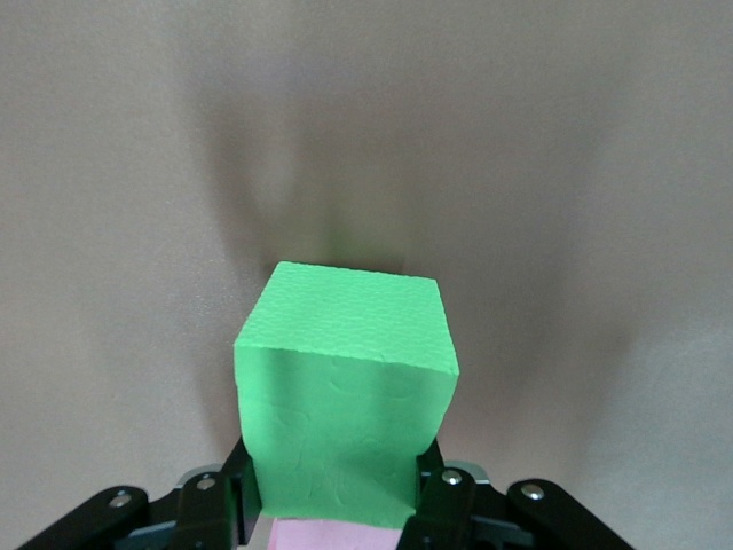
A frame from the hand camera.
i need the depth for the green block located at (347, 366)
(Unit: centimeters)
around 11.1 centimeters
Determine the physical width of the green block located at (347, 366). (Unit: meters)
around 0.054 meters
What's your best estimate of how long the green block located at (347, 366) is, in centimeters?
around 7.9 centimeters
